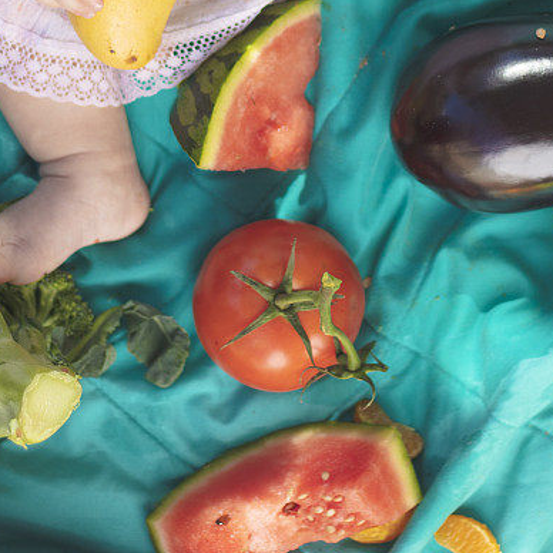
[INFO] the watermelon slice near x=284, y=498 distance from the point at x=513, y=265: 6.2 inches.
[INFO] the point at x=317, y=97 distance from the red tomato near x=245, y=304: 4.4 inches.
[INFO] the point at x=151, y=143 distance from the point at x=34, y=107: 2.7 inches.
